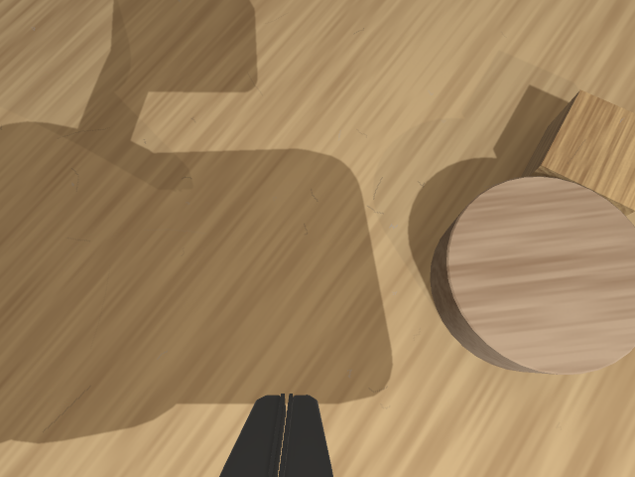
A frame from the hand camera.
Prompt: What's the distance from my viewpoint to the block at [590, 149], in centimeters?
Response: 12.8 cm.

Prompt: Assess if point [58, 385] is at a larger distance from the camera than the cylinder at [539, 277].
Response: Yes.

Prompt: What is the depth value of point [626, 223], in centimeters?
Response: 11.9 cm.

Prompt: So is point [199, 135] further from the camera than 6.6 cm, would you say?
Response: Yes.

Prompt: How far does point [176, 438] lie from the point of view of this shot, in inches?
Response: 5.1 in.

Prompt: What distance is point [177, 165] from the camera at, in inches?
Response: 6.3 in.

